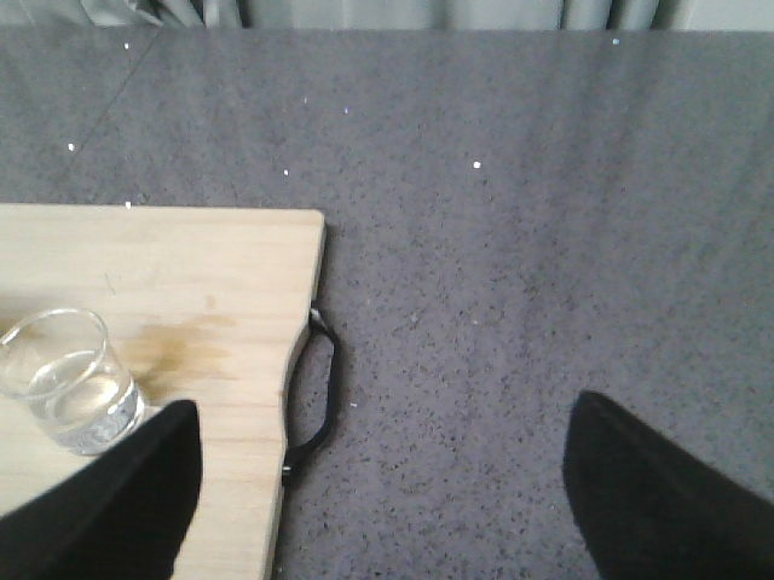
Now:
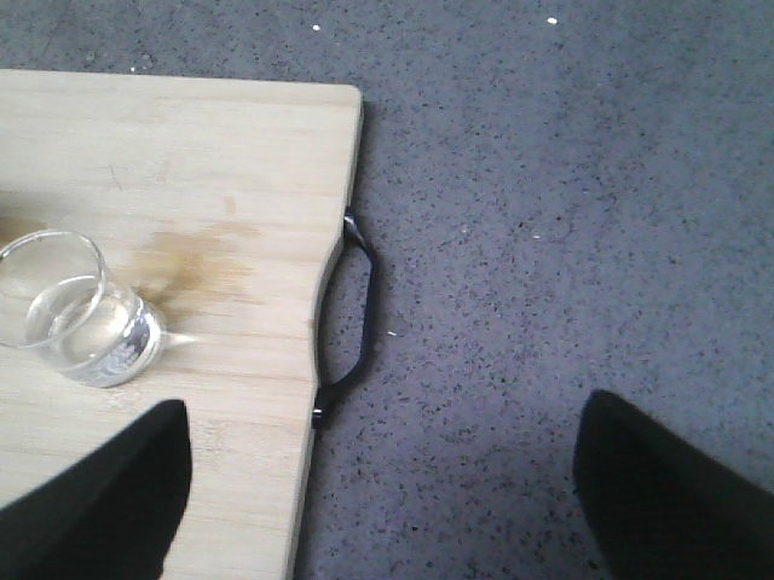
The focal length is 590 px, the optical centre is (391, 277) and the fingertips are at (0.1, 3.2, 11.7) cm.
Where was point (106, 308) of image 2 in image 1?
[96, 383]
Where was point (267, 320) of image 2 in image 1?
[241, 392]
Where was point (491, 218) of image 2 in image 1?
[436, 308]
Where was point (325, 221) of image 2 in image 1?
[294, 311]
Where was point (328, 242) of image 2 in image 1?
[296, 327]
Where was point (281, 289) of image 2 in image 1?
[254, 366]
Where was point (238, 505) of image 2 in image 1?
[213, 553]
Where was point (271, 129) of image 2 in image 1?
[247, 244]
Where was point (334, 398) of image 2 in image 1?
[302, 458]
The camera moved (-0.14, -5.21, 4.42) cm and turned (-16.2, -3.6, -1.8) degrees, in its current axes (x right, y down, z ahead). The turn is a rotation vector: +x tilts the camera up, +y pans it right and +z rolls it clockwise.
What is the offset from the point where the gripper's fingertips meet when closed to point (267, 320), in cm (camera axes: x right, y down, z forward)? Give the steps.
Match in image 1: (241, 392)
Lens distortion: small
With the camera's turn undone = (241, 392) rotated by (16.2, 3.6, 1.8) degrees = (281, 219)
Parallax in y = 219 - 320 = -101 px
Pixels from centre = 219 - 277 = -58 px
Depth = (focal length * move down - pixels from centre * move ahead) / parallax = (590 * (-5.21) - (-58) * 4.42) / (-101) = (-3073.9 - (-256.36)) / (-101) = -2817.54 / (-101) = 27.9 cm
Right of the camera = (x - centre x) * depth / focal length = (267 - 391) * 27.9 / 590 = -5.9 cm
Down from the camera = (y - centre y) * depth / focal length = (320 - 277) * 27.9 / 590 = 2.0 cm
Offset = (right, down, depth) - fingertips = (-5.9, 2.0, 27.9) - (0.1, 3.2, 11.7) = (-6.0, -1.2, 16.2) cm
Between the fingers? no
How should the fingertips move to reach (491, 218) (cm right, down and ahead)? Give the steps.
Match in image 1: (436, 308)
Lens distortion: small
With the camera's turn undone = (436, 308) rotated by (16.2, 3.6, 1.8) degrees = (477, 140)
Parallax in y = 140 - 218 = -78 px
Pixels from centre = 140 - 277 = -137 px
Depth = (focal length * move down - pixels from centre * move ahead) / parallax = (590 * (-5.21) - (-137) * 4.42) / (-78) = (-3073.9 - (-605.54)) / (-78) = -2468.36 / (-78) = 31.6 cm
Right of the camera = (x - centre x) * depth / focal length = (491 - 391) * 31.6 / 590 = 5.4 cm
Down from the camera = (y - centre y) * depth / focal length = (218 - 277) * 31.6 / 590 = -3.2 cm
Offset = (right, down, depth) - fingertips = (5.4, -3.2, 31.6) - (0.1, 3.2, 11.7) = (5.3, -6.4, 19.9) cm
Between the fingers? no
